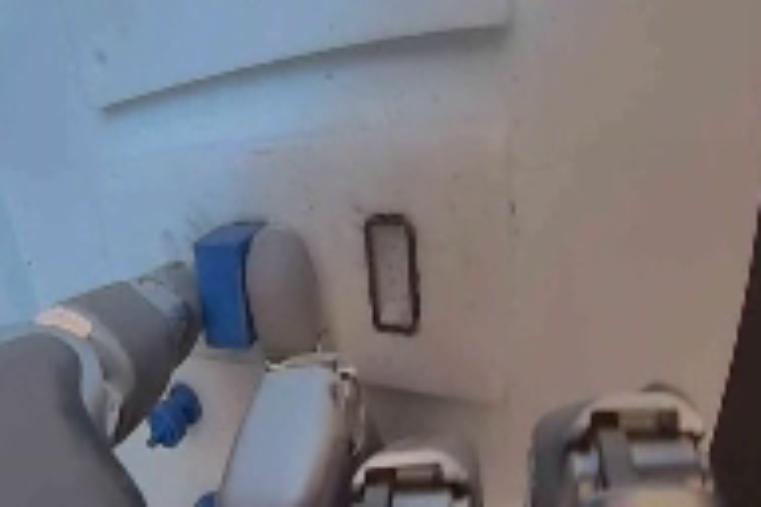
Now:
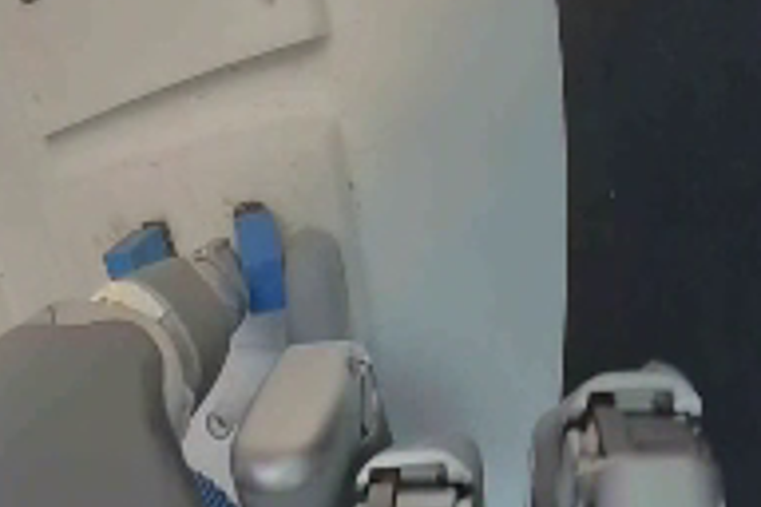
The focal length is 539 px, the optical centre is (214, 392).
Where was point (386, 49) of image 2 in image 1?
[581, 53]
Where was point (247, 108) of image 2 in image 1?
[391, 97]
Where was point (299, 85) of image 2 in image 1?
[465, 77]
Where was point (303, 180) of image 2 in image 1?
[463, 195]
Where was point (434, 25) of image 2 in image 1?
[640, 36]
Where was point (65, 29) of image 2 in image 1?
out of view
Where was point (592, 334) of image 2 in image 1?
[748, 401]
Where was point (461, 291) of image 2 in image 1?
[623, 342]
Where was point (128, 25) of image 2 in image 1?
out of view
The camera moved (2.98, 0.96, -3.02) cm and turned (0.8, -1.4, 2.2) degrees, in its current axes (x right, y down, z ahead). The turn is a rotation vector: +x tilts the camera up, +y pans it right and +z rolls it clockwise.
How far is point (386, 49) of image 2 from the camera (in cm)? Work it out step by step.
In image 1: (581, 53)
Lens distortion: too large to triangulate
Estimated depth ≈ 10.8 cm
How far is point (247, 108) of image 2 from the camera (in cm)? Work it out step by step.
In image 1: (391, 97)
Lens distortion: too large to triangulate
Estimated depth ≈ 13.5 cm
